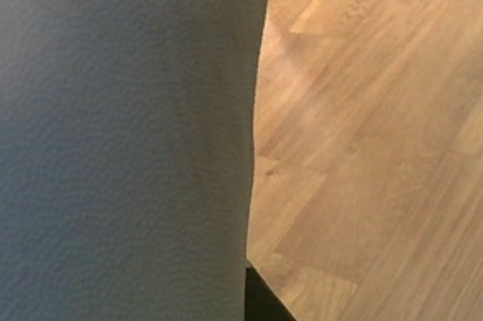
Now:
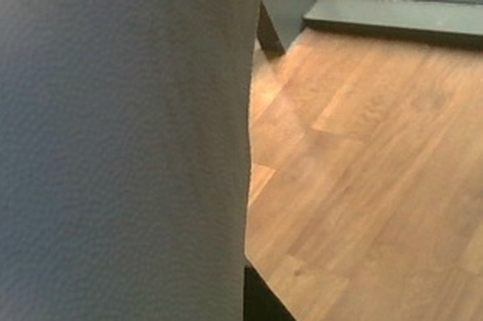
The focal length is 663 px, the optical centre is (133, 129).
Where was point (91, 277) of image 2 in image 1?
moved
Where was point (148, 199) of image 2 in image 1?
moved
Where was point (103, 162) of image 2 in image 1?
moved
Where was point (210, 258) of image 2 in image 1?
on the gripper
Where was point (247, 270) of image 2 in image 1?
on the gripper
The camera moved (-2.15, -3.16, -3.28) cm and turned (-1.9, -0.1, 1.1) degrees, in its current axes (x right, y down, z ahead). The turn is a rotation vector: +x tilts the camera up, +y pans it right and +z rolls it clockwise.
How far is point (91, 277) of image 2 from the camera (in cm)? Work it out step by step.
Match in image 1: it moved, so can't triangulate
Estimated depth ≈ 6.5 cm
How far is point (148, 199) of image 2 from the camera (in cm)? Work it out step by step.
Match in image 1: it moved, so can't triangulate
Estimated depth ≈ 6.7 cm
